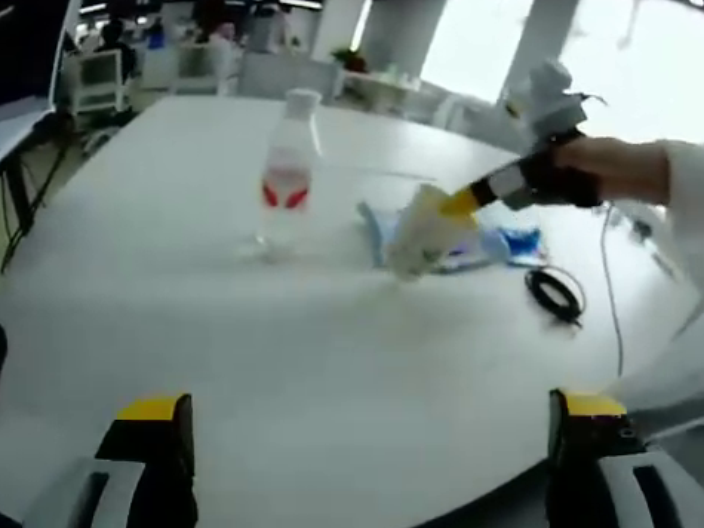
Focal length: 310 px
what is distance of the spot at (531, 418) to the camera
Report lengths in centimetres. It's 24.4 centimetres away.
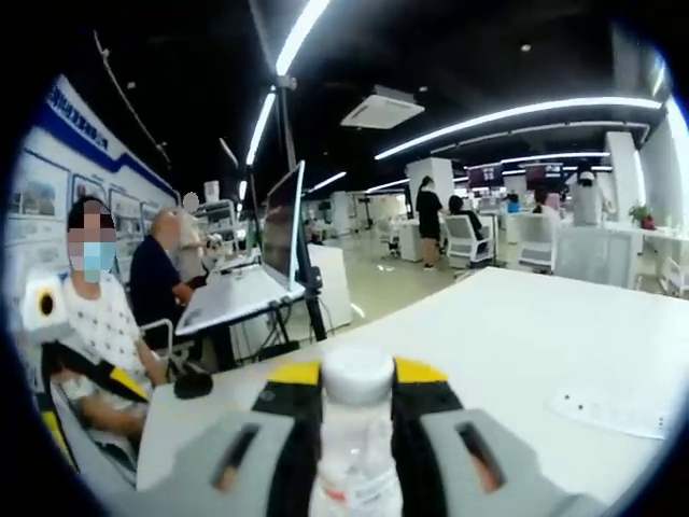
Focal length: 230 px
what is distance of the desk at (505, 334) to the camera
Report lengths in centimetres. It's 38.3 centimetres away.
